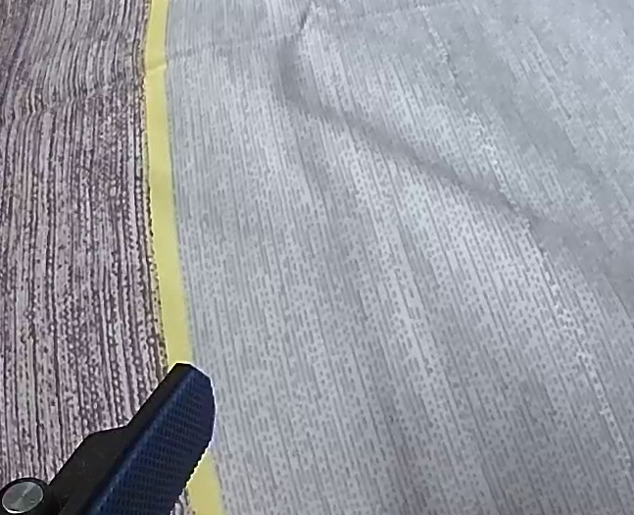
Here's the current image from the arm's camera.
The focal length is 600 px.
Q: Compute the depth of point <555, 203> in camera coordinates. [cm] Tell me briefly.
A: Looking through the camera, point <555, 203> is about 20.9 centimetres away.
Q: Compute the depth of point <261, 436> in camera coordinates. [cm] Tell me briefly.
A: Looking through the camera, point <261, 436> is about 18.7 centimetres away.
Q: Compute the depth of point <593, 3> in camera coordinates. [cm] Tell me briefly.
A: Looking through the camera, point <593, 3> is about 25.7 centimetres away.
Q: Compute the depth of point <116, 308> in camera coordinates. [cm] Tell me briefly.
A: Looking through the camera, point <116, 308> is about 21.4 centimetres away.
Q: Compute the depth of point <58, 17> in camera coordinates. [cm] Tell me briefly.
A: Looking through the camera, point <58, 17> is about 30.1 centimetres away.
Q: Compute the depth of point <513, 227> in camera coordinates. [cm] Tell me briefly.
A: Looking through the camera, point <513, 227> is about 20.6 centimetres away.
